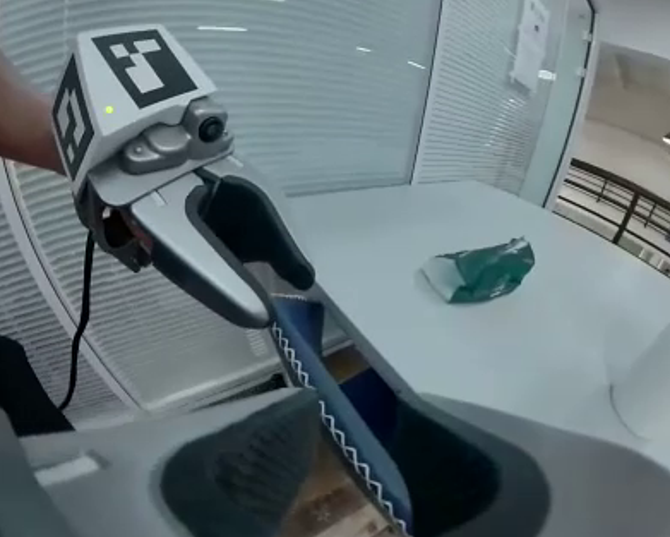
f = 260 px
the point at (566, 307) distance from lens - 35.2 centimetres
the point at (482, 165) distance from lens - 110.0 centimetres
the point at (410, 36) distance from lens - 58.7 centimetres
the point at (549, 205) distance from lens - 209.7 centimetres
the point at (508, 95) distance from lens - 92.8 centimetres
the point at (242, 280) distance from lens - 14.3 centimetres
